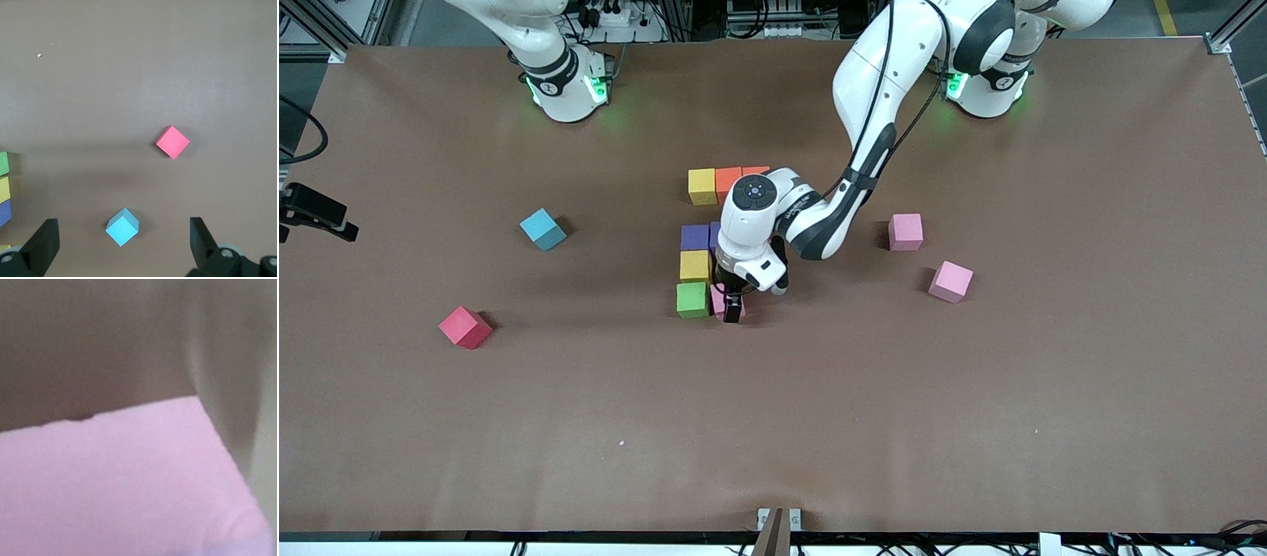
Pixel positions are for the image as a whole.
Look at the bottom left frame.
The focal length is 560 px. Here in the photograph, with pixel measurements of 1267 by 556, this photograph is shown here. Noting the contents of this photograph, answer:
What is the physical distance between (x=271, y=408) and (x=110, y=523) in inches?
2.88

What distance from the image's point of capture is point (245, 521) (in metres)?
0.11

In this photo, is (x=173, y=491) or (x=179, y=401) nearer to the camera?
(x=173, y=491)

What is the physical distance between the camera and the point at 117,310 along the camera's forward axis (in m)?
0.14

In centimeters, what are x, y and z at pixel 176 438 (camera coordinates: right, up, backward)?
(1.0, -0.5, -14.1)

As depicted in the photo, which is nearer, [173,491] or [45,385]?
[173,491]

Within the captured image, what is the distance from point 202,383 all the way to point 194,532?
59 millimetres

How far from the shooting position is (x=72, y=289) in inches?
5.53

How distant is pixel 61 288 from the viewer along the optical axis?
0.14 metres

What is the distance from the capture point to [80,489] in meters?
0.13

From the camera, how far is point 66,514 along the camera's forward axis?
0.395ft

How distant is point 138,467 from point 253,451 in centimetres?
5.5

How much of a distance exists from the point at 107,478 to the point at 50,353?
3.9 centimetres

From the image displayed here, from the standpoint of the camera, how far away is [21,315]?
0.14 metres

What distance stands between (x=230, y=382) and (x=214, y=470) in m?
0.04

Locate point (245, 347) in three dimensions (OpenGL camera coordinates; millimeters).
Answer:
(30, 20, -156)

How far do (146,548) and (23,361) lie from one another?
0.06 metres

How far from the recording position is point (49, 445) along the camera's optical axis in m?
0.15

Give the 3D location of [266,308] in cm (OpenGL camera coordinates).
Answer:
(3.5, 3.0, -15.1)

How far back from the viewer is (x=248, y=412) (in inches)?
6.56
